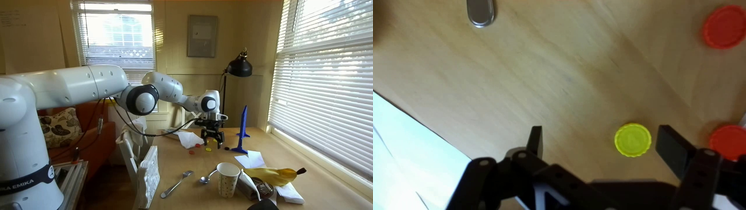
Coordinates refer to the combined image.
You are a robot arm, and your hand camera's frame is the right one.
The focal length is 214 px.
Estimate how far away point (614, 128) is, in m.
0.199
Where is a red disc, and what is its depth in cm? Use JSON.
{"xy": [729, 142], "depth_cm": 18.3}
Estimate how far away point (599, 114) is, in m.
0.197
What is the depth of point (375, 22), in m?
0.199
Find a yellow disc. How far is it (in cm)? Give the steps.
Pixel: (633, 140)
Endpoints: (614, 140), (651, 140)
Span in the image = 651 − 614 = 37 px
Physical span ≈ 3.3 cm
Distance from the camera = focal length × physical span / span in the image = 214 × 3.3 / 37 = 19.1 cm
